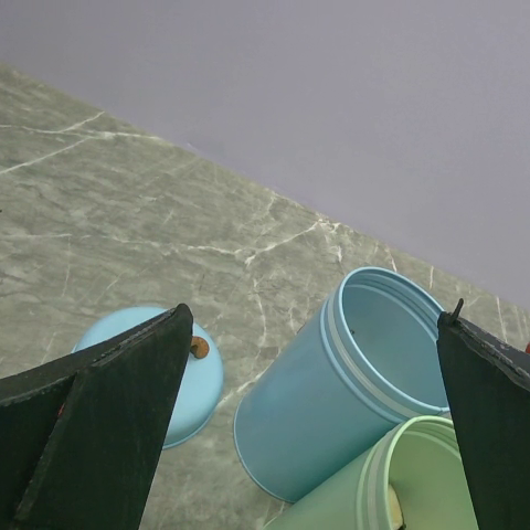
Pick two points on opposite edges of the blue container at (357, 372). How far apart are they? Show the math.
True span ≈ 18.5 cm
Edges: (271, 493), (433, 299)
Span in the image = √((433 - 271)² + (493 - 299)²) = 253 px
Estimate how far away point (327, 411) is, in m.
0.258
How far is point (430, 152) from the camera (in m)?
0.573
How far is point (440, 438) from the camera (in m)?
0.245
